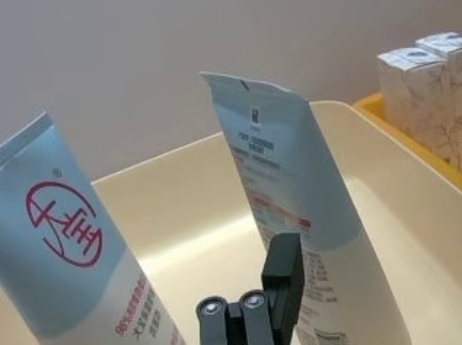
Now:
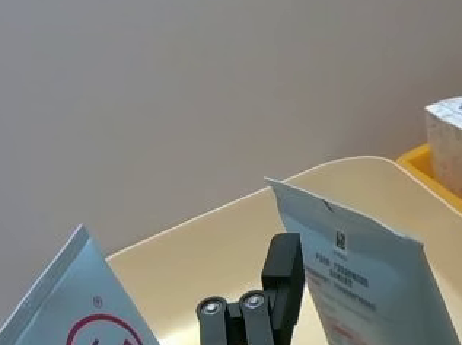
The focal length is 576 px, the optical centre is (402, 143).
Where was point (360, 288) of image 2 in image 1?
[270, 153]
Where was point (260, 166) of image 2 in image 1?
hidden
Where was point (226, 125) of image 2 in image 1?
[194, 69]
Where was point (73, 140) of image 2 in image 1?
[52, 76]
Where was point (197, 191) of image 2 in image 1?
[167, 129]
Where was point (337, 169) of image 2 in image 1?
hidden
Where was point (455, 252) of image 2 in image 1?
[395, 179]
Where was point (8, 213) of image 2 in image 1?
out of view
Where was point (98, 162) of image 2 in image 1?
[75, 97]
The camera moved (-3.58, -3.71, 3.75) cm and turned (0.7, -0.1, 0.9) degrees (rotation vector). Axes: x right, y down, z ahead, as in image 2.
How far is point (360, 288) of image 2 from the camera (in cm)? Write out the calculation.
Match in image 1: (270, 153)
Lens distortion: small
Without the rotation = (270, 153) rotated by (-0.7, 0.1, -0.9) degrees = (271, 162)
Parallax in y = 162 - 288 = -126 px
Pixels from centre = 162 - 143 = 19 px
Depth = (focal length × move down - pixels from centre × move ahead) / parallax = (576 × (-3.71) - 19 × 3.75) / (-126) = (-2136.96 - 71.25) / (-126) = -2208.21 / (-126) = 17.5 cm
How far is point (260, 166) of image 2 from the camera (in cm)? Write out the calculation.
Match in image 1: hidden, so can't triangulate
Estimated depth ≈ 42.5 cm
